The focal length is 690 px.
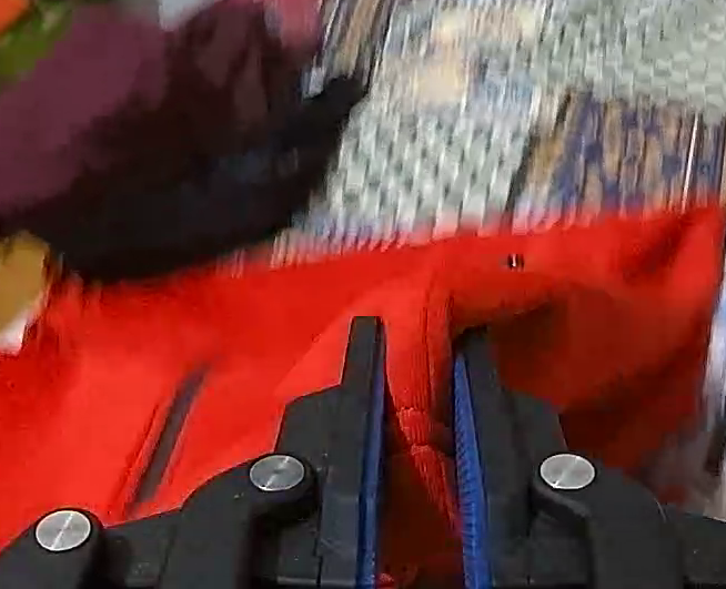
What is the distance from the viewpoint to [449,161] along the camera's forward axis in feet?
1.547

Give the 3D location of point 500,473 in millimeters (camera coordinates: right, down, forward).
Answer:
(17, 23, 82)

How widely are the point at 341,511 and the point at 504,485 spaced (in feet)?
0.065

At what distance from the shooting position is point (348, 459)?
0.087 metres

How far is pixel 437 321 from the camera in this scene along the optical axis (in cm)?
10.8

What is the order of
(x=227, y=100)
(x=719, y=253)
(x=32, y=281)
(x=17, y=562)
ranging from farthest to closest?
(x=32, y=281)
(x=227, y=100)
(x=719, y=253)
(x=17, y=562)

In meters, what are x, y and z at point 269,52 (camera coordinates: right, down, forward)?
(-0.070, -0.173, 0.470)

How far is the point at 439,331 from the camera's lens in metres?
0.107

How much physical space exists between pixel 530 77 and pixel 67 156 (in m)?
0.345

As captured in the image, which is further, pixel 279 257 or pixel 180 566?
pixel 279 257

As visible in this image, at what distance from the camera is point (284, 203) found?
506mm

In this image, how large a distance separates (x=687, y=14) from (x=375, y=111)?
294 mm

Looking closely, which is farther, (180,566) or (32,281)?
(32,281)

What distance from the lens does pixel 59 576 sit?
0.064m

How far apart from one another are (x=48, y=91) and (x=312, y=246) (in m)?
0.266

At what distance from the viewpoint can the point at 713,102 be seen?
45.3cm

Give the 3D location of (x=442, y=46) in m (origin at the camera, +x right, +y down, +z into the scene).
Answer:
(0.074, -0.233, 0.609)

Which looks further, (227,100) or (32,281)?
(32,281)

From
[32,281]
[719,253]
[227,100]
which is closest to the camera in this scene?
[719,253]

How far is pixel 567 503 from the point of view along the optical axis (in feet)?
0.242

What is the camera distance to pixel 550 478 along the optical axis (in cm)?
7.8

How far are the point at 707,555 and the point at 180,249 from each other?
1.586 feet

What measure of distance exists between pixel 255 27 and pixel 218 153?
0.099 meters
